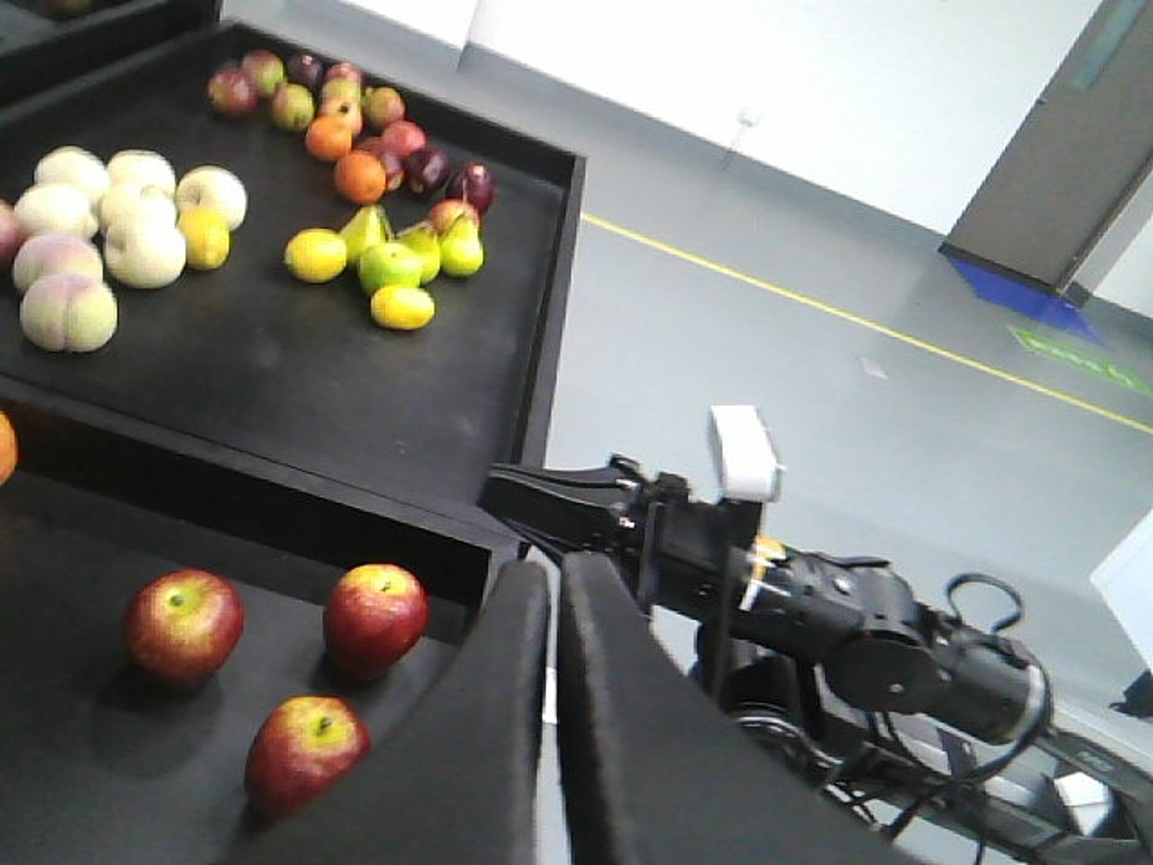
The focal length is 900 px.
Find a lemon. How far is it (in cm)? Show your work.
Pixel: (317, 251)
Edge pixels: (285, 255), (346, 255)
Size in the image = 346 - 285 = 61 px
Physical size ~ 7.2 cm
Depth = focal length * physical size / size in the image = 900 * 7.2 / 61 = 106.2 cm
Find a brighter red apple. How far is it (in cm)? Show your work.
Pixel: (379, 604)
Edge pixels: (336, 583), (404, 651)
Size in the image = sqrt((404 - 336)**2 + (651 - 583)**2) = 96 px
Physical size ~ 7.1 cm
Depth = focal length * physical size / size in the image = 900 * 7.1 / 96 = 66.6 cm
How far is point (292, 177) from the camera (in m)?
1.35
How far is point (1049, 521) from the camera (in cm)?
277.6
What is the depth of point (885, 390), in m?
3.19
